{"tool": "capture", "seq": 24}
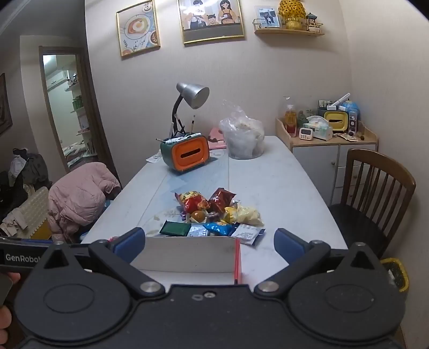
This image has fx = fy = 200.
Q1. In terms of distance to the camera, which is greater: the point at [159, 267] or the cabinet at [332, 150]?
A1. The cabinet at [332, 150] sits farther back.

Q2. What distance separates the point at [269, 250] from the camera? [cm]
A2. It's roughly 44.9 cm from the lens.

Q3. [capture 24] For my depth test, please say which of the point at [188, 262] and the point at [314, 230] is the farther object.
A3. It's the point at [314, 230].

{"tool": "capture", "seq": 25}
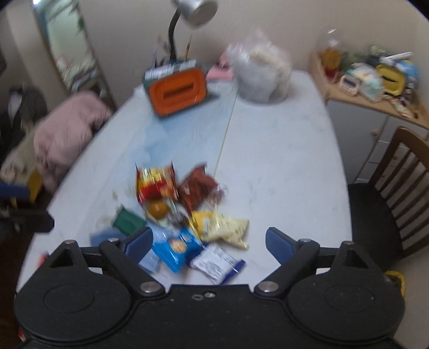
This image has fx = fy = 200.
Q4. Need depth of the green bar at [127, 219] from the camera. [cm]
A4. Approximately 40.1 cm.

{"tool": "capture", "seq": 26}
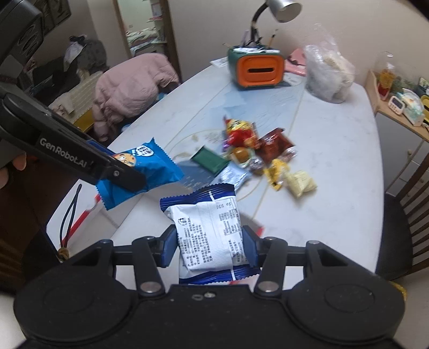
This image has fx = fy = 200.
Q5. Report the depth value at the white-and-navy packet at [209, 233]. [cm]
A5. About 13.7 cm.

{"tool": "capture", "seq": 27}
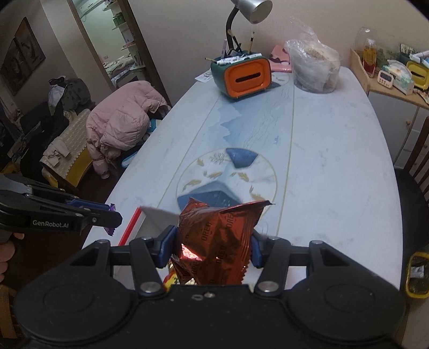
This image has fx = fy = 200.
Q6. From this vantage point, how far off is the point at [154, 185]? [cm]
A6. 54.0 cm.

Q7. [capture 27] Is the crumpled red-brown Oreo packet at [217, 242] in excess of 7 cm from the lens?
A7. Yep

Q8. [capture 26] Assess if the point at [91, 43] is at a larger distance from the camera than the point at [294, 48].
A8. Yep

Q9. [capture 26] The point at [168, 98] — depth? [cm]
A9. Roughly 70.3 cm from the viewpoint.

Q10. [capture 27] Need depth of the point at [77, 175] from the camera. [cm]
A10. The camera is 165.6 cm from the point at [77, 175].

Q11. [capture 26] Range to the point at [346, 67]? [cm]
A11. About 52.4 cm from the camera.

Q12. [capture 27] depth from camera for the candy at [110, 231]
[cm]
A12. Its depth is about 20.9 cm.

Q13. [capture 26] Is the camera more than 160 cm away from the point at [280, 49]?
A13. Nope

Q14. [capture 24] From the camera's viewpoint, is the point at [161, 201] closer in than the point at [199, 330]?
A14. Nope

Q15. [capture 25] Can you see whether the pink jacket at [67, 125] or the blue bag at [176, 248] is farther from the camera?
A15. The farther one is the pink jacket.

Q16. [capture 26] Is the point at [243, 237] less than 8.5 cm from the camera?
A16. Nope

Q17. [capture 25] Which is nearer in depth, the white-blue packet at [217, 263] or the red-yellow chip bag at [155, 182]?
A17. Going with the white-blue packet.

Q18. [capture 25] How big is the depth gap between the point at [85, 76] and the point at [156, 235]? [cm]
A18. Close to 225.6 cm.

